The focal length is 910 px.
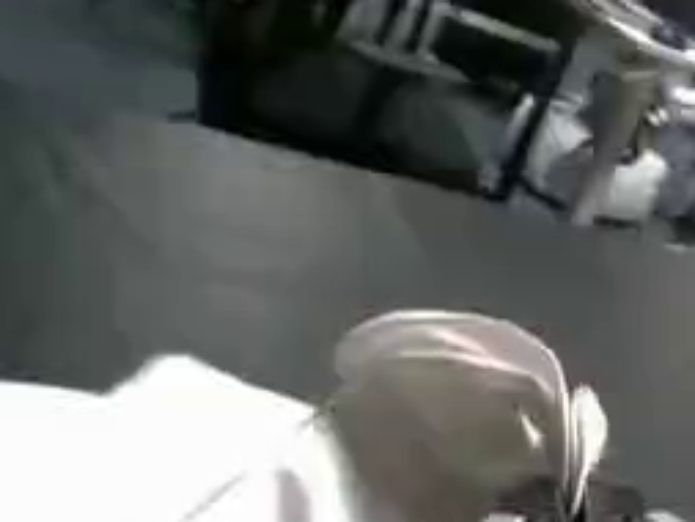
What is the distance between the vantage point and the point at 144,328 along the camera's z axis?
1.304 ft

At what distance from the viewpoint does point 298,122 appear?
1.624 meters

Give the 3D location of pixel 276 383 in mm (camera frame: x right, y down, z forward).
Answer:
(-27, 51, 388)

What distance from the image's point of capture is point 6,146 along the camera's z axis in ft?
1.614

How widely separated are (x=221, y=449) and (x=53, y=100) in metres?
0.300

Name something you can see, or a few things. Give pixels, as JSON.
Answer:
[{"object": "shirt", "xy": [457, 399]}]

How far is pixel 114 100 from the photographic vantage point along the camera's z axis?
107.83 inches

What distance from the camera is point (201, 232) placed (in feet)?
1.570

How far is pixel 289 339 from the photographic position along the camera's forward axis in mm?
420

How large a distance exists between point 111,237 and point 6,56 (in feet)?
8.256

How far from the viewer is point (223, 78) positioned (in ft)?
5.716

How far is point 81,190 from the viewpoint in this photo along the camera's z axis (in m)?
0.476

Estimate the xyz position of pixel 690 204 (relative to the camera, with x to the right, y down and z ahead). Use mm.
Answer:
(1384, -231, 3490)

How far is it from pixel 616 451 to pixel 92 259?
25.5 cm

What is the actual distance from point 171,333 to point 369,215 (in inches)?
7.37

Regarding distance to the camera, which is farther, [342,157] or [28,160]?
[342,157]

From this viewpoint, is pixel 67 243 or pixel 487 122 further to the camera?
pixel 487 122
